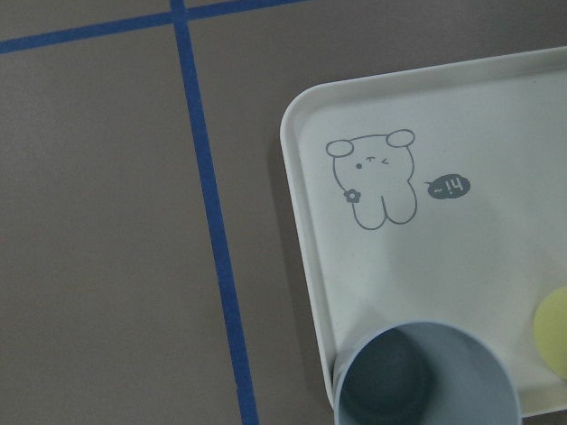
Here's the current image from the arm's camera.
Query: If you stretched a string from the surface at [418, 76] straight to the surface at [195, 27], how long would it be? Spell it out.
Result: Sixteen centimetres
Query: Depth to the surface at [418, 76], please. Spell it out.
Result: Twenty-eight centimetres
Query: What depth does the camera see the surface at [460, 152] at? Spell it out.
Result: Twenty-eight centimetres
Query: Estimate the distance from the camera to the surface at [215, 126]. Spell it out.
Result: Twenty-eight centimetres
